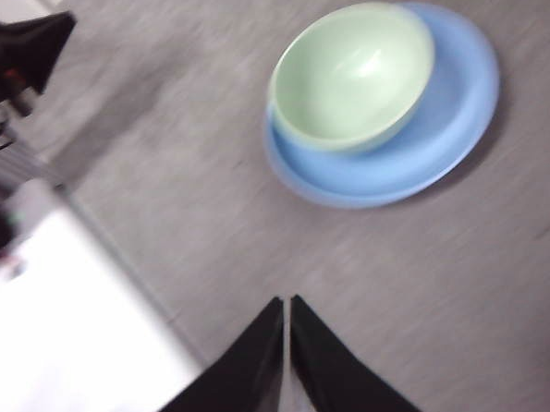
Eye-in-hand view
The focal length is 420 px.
**Question:** which one closer to camera, point <360, 114> or point <511, 229>? Answer in a sentence.
**Answer:** Point <511, 229> is the nearer one.

**Question:** Depth-wise, how much farther is point <109, 24> than point <18, 88>? Tell me briefly.
**Answer:** 21.2 centimetres, approximately.

**Question:** What's the camera depth reading for point <190, 243>? Answer in a sentence.
**Answer:** Its depth is about 41.8 centimetres.

**Question:** What's the depth of point <336, 102> in this frame? Answer in a sentence.
**Answer:** Its depth is about 41.5 centimetres.

**Question:** What distance separates point <154, 338> from the camera? Tell me briefly.
**Answer:** Approximately 39.2 centimetres.

